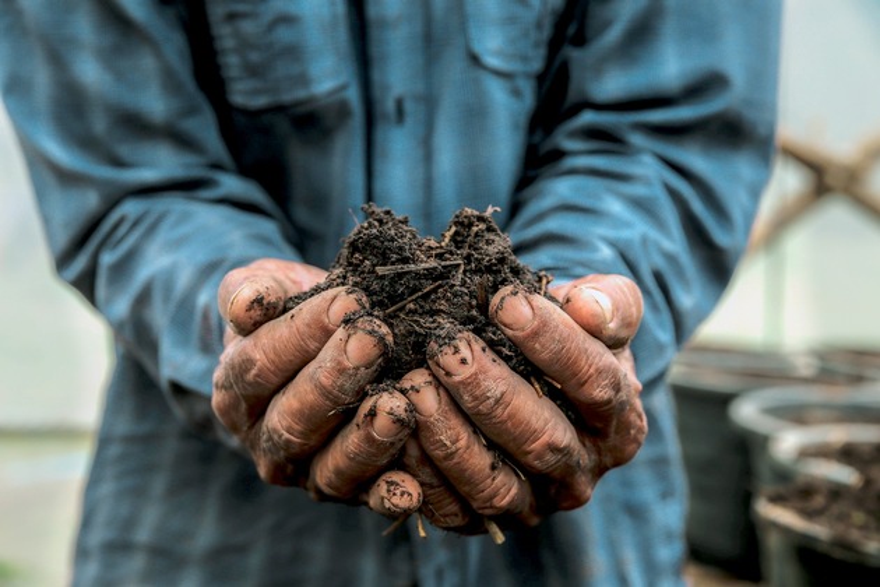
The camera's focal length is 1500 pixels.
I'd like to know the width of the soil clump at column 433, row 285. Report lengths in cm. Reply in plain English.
8 cm or so.
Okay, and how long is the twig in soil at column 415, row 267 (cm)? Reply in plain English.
I'd say 3 cm.
